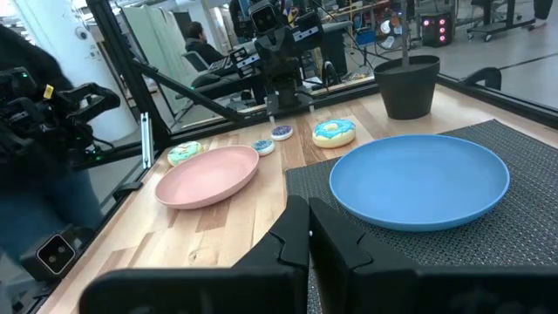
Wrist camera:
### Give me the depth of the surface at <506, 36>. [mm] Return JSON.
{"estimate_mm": 3577}

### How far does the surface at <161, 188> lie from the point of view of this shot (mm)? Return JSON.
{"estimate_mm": 503}

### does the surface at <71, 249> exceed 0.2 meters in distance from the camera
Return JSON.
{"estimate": true}

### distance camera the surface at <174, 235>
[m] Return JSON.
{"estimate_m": 0.403}

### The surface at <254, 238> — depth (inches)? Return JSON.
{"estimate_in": 14.1}

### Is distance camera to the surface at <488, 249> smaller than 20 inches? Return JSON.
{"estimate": true}

